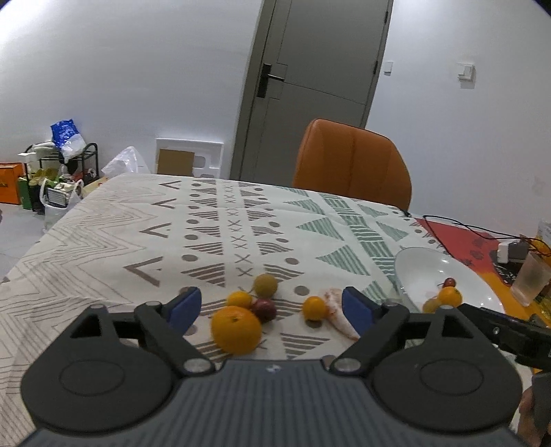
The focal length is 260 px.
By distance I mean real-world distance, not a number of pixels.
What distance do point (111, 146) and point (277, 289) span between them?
1760 mm

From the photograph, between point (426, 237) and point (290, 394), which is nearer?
point (290, 394)

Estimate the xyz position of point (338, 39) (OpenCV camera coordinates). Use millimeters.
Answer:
(438, -1287, 1331)

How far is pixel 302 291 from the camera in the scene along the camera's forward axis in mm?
287

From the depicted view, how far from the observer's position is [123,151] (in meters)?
1.357

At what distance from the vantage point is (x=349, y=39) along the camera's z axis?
1336 millimetres

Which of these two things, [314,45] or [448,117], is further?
[314,45]

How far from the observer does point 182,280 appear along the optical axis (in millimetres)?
258

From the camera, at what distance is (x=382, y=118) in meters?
1.473

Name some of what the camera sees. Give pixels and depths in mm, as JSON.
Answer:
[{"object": "counter", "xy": [103, 238], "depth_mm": 282}]

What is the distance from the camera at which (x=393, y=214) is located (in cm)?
56.5

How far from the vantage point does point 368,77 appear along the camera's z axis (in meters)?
1.493

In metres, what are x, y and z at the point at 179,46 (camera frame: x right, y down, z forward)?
(-0.587, -1.151, 1.226)

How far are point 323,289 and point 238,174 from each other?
1542mm

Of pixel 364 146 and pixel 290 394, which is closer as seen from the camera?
pixel 290 394

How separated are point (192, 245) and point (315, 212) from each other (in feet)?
0.803

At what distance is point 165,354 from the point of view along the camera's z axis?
0.064 m

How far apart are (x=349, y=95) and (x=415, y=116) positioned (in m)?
0.558
